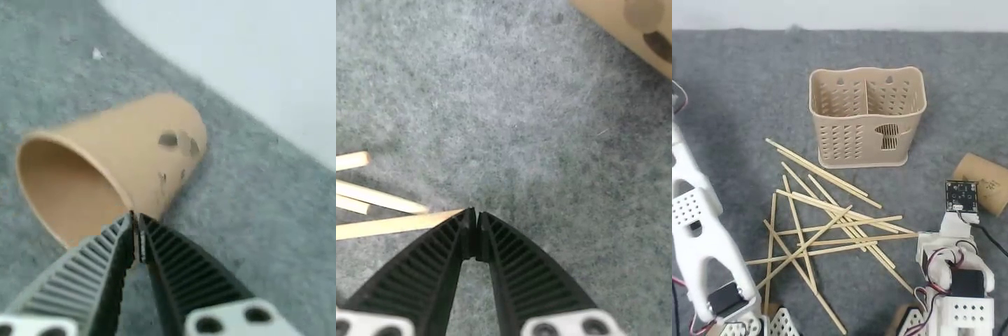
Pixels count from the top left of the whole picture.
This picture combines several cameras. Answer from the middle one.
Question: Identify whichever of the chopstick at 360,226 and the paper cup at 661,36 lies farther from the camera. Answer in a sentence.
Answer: Of the chopstick at 360,226 and the paper cup at 661,36, the one with the larger depth is the chopstick.

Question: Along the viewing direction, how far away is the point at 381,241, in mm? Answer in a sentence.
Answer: Measured from the camera, the point at 381,241 is 136 millimetres away.

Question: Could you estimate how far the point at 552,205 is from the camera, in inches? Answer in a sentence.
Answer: From the viewpoint of this photo, the point at 552,205 is 5.3 inches away.

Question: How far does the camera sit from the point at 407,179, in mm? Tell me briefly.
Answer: The point at 407,179 sits 137 millimetres from the camera.

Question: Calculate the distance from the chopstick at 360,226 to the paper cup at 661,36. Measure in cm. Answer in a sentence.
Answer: Measured in 3D, the distance from the chopstick at 360,226 to the paper cup at 661,36 is 13.1 centimetres.

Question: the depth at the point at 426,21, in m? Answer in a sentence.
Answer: The point at 426,21 lies at roughly 0.144 metres from the camera.

